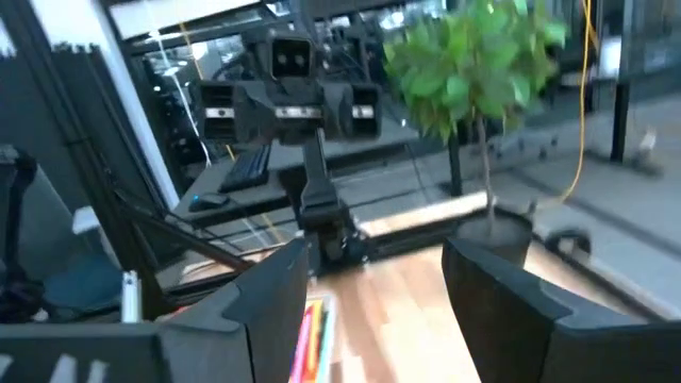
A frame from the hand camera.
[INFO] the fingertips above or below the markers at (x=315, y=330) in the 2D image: above
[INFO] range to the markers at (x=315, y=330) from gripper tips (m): 0.438
